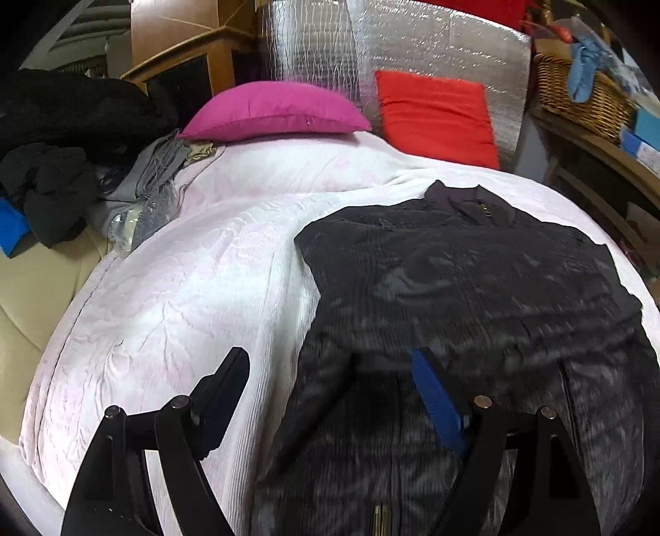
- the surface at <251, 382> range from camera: 18.7 cm.
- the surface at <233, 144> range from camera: 47.0 cm.
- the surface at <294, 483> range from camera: 11.5 cm.
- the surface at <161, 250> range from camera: 34.6 cm.
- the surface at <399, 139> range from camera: 60.3 cm.
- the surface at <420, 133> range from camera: 59.3 cm.
